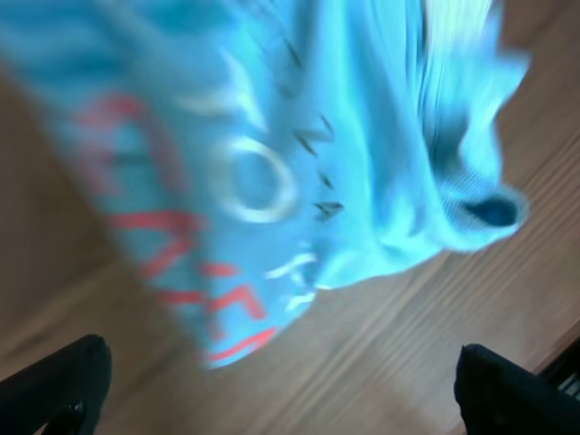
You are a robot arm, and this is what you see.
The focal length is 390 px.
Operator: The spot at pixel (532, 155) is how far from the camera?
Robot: ~29.3 centimeters.
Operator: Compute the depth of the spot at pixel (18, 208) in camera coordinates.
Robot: ~20.0 centimeters.
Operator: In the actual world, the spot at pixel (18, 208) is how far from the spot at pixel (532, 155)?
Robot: ~33.7 centimeters.
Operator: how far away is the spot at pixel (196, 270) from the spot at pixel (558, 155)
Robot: ~28.4 centimeters.
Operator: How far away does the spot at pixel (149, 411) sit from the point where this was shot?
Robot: ~26.3 centimeters.
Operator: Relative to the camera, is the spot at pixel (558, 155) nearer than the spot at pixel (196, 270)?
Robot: No.
